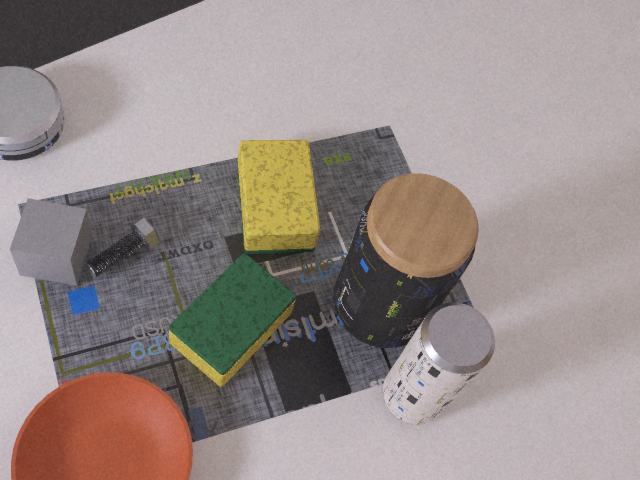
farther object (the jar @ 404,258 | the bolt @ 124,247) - the bolt
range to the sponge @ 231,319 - 66.1 centimeters
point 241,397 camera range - 66.9 centimeters
